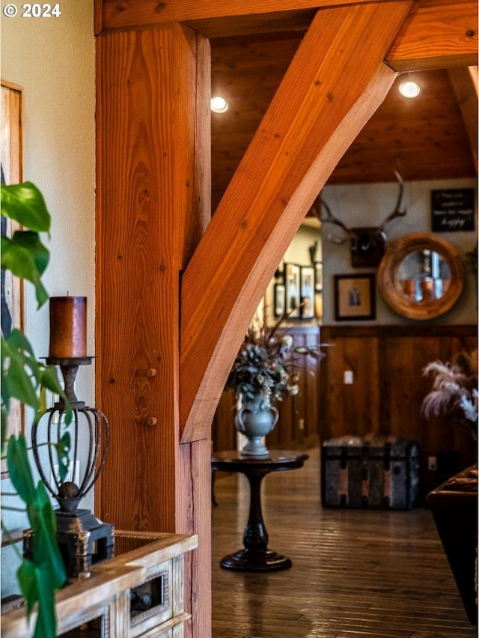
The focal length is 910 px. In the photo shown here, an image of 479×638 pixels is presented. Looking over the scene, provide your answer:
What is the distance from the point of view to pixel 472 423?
6.88 metres

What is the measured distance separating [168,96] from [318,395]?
879cm

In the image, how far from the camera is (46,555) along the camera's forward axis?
5.68 feet

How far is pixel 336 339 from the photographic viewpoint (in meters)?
8.06

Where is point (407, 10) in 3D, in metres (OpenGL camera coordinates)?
(0.52, 0.95, -2.80)

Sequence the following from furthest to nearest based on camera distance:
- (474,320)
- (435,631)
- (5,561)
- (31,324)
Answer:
1. (474,320)
2. (435,631)
3. (31,324)
4. (5,561)

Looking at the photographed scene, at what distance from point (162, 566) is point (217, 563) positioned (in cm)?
332

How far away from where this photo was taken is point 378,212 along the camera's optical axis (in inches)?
311

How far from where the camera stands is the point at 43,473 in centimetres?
233

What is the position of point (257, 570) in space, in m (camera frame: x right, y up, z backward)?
(0.10, -1.49, -5.38)

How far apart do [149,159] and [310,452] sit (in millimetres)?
8339

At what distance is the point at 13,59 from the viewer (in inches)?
105

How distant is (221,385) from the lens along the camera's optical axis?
3084 mm

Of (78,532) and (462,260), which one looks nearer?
(78,532)

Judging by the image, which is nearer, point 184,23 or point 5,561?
point 5,561

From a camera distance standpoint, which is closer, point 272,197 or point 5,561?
point 5,561

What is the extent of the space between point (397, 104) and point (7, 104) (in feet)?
16.6

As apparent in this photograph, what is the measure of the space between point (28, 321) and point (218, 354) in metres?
0.63

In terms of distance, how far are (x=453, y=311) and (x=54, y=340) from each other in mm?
5782

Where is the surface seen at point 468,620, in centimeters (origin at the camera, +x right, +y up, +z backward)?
(110, -145, -438)

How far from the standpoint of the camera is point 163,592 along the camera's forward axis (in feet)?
7.86

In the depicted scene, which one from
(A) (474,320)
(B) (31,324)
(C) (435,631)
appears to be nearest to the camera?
(B) (31,324)

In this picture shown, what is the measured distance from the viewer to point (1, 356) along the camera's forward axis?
68.3 inches
